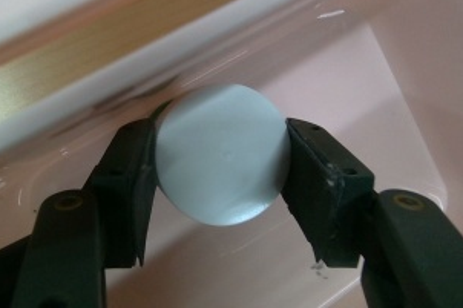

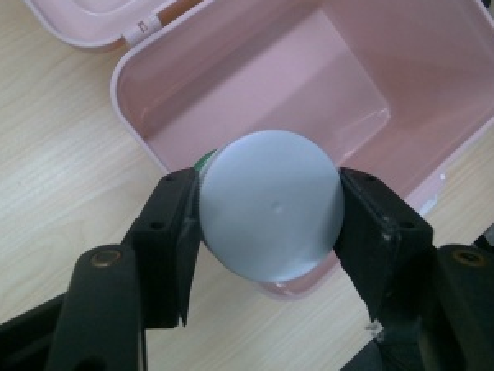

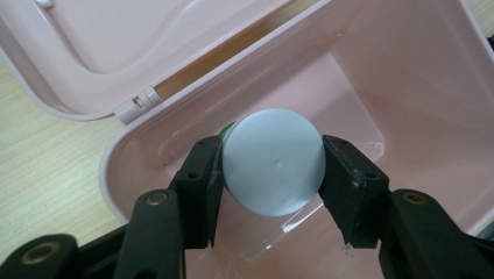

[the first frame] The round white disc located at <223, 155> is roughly 4 centimetres across.
